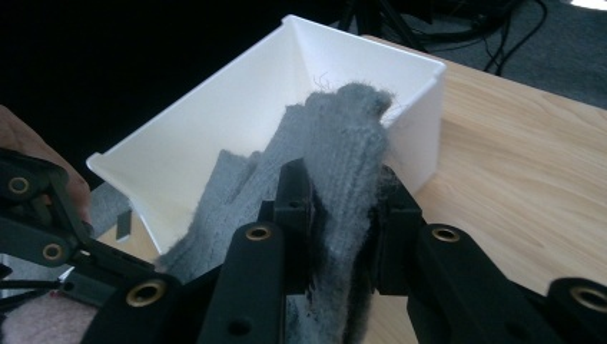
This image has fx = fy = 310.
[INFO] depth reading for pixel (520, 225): 30.2 centimeters.
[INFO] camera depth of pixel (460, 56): 134.4 centimeters.
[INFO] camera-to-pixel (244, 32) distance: 118.0 centimeters.
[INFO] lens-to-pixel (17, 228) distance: 9.2 centimeters.
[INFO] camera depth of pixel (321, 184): 8.7 centimeters.
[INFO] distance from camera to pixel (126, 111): 102.6 centimeters.
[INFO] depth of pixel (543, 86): 113.6 centimeters.
